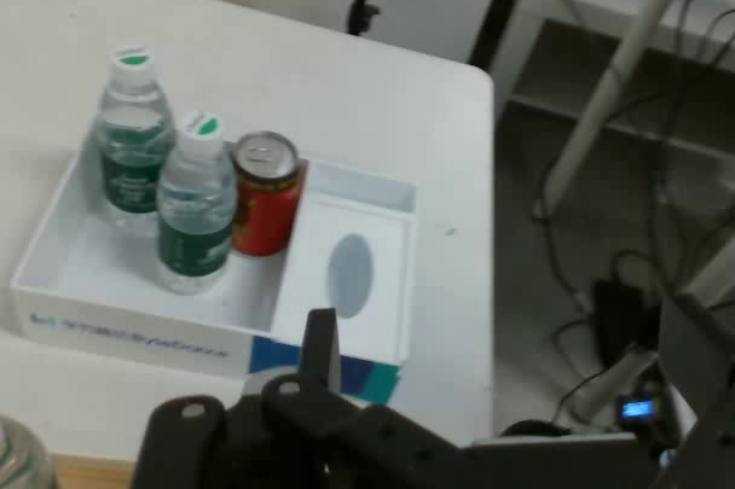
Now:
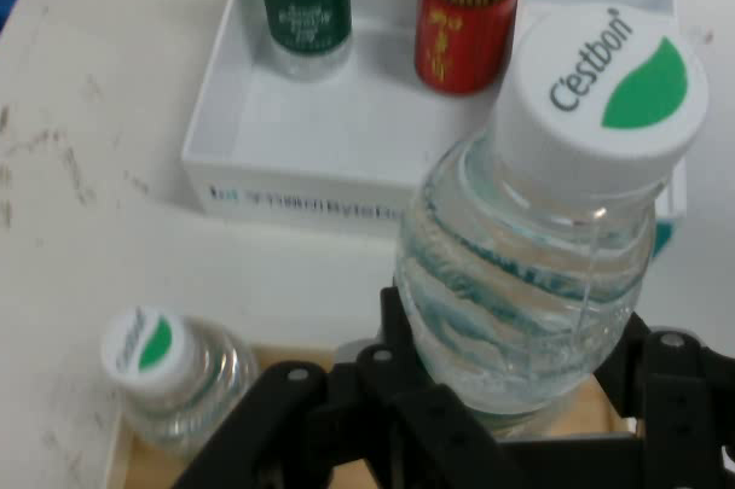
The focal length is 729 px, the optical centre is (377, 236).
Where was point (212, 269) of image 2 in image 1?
[21, 385]
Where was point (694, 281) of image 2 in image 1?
[420, 414]
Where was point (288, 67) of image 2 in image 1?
[116, 219]
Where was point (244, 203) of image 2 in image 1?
[60, 330]
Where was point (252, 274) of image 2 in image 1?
[57, 391]
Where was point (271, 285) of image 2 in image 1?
[73, 401]
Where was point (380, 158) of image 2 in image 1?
[185, 300]
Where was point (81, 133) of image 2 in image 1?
out of view
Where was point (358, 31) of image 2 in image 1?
hidden
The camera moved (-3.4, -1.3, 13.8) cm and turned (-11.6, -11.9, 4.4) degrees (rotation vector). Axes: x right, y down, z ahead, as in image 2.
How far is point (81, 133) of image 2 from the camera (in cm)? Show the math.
Match in image 1: out of view, so can't triangulate
Estimated depth: about 53.3 cm
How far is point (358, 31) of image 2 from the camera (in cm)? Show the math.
Match in image 1: hidden, so can't triangulate
Estimated depth: about 57.1 cm
